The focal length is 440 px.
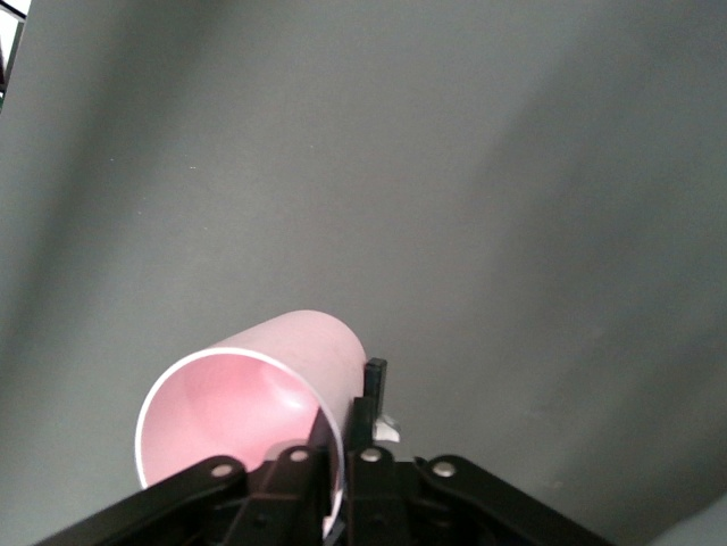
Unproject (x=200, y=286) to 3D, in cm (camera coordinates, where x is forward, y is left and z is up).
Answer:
(62.9, 23.8, -1.6)

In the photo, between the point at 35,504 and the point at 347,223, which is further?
the point at 35,504

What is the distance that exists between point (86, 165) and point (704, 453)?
98.6cm

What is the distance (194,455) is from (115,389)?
2.100ft

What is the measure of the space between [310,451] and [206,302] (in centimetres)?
55.8

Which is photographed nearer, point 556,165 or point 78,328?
point 556,165

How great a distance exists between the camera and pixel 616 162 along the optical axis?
0.534 metres

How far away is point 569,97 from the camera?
1.684 feet

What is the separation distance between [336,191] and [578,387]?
450 millimetres

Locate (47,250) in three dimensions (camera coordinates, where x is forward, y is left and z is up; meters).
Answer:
(0.625, 0.459, 0.034)

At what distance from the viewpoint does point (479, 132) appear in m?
0.533

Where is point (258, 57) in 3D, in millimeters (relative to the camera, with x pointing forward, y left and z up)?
(522, 129, 259)

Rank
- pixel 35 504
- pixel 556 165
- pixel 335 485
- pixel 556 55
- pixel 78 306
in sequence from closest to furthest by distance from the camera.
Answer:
pixel 335 485, pixel 556 55, pixel 556 165, pixel 78 306, pixel 35 504

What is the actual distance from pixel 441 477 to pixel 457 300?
513 mm

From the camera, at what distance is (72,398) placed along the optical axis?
2.348 ft

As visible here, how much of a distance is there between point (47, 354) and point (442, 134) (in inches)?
26.95

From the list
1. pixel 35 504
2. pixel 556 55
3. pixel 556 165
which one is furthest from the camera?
pixel 35 504

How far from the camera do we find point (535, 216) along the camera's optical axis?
0.563 meters

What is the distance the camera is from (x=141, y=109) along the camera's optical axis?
1.805 ft

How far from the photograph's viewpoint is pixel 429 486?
0.109 metres

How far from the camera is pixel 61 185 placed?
0.591m

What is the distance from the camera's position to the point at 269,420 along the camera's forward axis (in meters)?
0.210

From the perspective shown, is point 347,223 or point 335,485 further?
point 347,223
